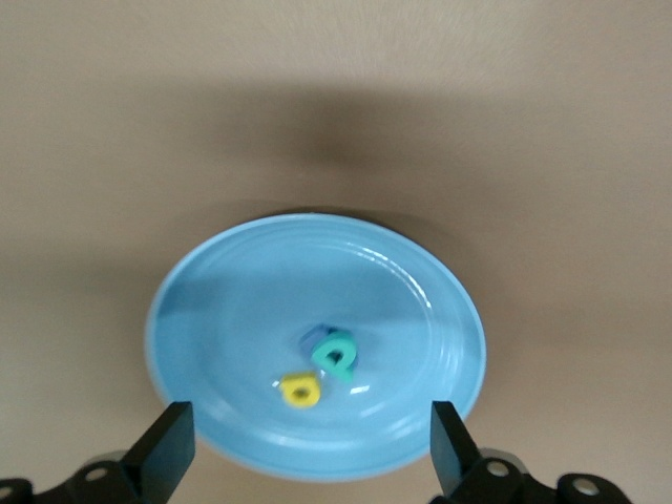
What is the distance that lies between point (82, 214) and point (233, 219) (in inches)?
3.40

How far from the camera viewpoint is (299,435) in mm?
284

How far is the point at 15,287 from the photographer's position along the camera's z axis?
25.1 cm

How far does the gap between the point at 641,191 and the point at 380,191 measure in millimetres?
138

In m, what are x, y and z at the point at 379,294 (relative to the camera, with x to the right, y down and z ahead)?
(0.024, 0.022, 0.240)

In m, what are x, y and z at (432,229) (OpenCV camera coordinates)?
(0.052, -0.015, 0.227)

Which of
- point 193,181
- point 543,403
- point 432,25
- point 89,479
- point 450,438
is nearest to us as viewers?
point 89,479

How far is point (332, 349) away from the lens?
241 millimetres

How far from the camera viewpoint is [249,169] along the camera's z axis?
21.5 centimetres

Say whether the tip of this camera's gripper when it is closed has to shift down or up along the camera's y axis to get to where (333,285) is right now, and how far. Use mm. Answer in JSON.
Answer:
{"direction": "up", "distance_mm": 46}

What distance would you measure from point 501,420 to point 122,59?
0.319m

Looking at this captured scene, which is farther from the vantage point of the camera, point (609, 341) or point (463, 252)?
point (609, 341)

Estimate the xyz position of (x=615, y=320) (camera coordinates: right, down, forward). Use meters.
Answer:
(0.171, 0.040, 0.249)

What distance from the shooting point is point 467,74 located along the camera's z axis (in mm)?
192

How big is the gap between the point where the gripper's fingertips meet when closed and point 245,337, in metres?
0.105

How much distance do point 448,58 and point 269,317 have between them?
172mm

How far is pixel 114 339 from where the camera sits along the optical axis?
26.6 cm

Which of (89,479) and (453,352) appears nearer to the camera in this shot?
(89,479)

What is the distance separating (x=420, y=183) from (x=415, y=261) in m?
0.042

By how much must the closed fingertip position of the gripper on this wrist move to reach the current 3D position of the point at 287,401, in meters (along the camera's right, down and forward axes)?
(-0.025, 0.037, 0.113)

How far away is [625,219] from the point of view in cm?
22.1

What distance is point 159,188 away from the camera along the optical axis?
0.221 m

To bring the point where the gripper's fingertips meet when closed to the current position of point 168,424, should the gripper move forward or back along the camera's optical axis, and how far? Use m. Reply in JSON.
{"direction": "back", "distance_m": 0.034}

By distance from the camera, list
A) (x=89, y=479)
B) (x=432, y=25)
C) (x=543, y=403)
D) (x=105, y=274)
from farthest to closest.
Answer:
(x=543, y=403) > (x=105, y=274) > (x=432, y=25) > (x=89, y=479)

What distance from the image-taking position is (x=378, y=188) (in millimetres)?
218

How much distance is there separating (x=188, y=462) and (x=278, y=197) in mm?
132

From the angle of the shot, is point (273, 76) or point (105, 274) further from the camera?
point (105, 274)
